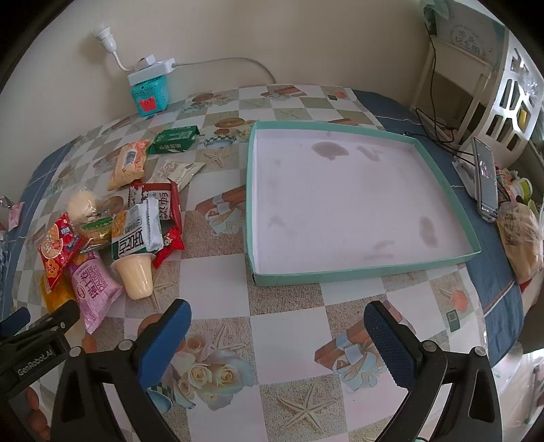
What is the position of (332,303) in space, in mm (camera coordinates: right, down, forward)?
(52, 58, 180)

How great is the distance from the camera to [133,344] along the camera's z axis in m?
0.062

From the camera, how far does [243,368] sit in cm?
14.9

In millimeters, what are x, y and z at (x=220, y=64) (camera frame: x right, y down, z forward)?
(-135, -428, 363)

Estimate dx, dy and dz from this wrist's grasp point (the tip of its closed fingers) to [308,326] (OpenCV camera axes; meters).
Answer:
(0.027, 0.039, 0.040)

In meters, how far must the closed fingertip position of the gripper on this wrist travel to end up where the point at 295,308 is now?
0.057

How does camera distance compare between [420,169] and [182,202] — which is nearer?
[182,202]

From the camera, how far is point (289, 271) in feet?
0.637

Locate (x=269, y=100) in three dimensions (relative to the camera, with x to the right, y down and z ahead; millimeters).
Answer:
(-14, -300, 379)

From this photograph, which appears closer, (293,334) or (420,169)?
(293,334)

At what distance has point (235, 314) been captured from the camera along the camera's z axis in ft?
0.568

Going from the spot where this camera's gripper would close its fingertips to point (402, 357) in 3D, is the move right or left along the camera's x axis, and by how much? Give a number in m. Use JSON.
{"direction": "right", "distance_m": 0.049}

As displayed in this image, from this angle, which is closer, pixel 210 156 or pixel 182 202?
pixel 182 202

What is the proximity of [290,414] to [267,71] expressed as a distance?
0.635 meters

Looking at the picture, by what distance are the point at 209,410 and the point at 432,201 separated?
0.376 metres

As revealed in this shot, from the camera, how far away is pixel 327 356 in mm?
154

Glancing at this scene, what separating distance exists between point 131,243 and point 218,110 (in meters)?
0.326

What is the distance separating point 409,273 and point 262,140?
0.266 metres

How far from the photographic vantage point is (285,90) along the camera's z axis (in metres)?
0.405

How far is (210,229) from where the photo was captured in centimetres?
21.6

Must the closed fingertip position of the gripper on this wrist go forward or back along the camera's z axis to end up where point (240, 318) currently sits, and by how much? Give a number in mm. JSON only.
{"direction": "forward", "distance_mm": 42}

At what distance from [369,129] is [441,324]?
301 millimetres

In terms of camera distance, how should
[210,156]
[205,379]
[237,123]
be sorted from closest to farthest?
1. [205,379]
2. [210,156]
3. [237,123]

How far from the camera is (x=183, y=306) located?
9.2 cm

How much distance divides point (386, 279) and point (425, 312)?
6.3 centimetres

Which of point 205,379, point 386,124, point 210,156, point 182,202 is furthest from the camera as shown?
point 386,124

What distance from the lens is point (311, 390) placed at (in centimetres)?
13.8
